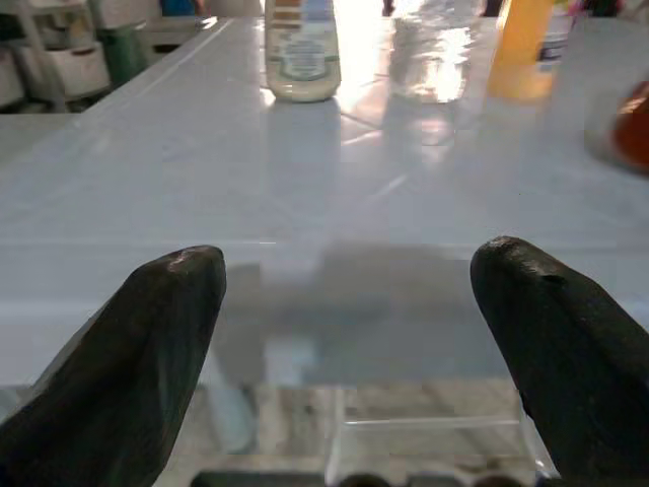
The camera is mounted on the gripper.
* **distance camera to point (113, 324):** 6cm
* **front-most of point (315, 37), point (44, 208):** point (44, 208)
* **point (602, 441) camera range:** 6cm
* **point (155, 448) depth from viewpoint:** 7cm
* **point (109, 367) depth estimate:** 6cm
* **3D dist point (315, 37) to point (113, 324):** 26cm
